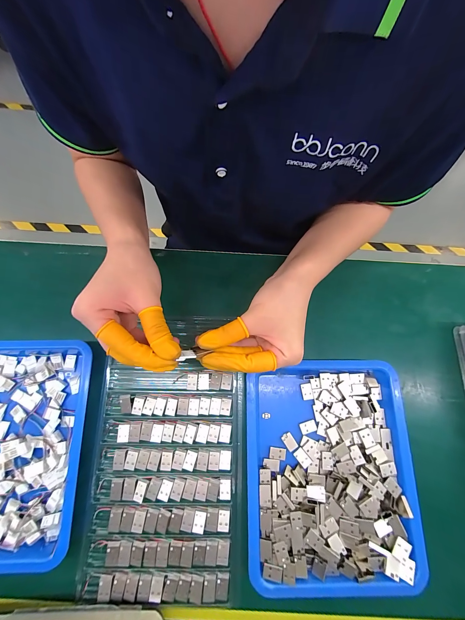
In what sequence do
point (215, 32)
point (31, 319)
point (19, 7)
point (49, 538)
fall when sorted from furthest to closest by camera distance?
point (31, 319), point (49, 538), point (19, 7), point (215, 32)

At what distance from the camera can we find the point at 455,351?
1.029 feet

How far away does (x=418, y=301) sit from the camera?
326mm

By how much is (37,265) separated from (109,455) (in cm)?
26.5

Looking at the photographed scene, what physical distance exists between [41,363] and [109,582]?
23.6 centimetres

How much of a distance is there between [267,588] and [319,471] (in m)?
0.112

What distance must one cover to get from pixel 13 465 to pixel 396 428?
42.0 centimetres

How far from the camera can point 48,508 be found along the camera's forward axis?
25.1 cm

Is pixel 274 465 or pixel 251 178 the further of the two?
pixel 274 465

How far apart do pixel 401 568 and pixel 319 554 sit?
0.079m

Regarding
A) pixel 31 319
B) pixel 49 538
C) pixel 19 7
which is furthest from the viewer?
pixel 31 319

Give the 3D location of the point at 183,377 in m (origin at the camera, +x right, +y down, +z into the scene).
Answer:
(-0.059, 0.081, 0.292)

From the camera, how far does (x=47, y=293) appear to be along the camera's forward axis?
0.326 m

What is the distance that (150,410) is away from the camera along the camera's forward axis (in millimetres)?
279

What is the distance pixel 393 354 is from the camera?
0.311 metres

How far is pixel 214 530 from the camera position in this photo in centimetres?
25.3

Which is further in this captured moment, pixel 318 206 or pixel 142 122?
pixel 318 206

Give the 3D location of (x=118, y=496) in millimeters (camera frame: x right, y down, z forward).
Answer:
(-122, 199, 259)

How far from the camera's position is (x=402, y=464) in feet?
0.844

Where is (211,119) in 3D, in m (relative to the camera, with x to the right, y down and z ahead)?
(-0.016, -0.145, 0.185)

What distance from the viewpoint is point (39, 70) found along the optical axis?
0.208 metres

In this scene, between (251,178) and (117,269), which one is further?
(251,178)

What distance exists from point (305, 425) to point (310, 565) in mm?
124
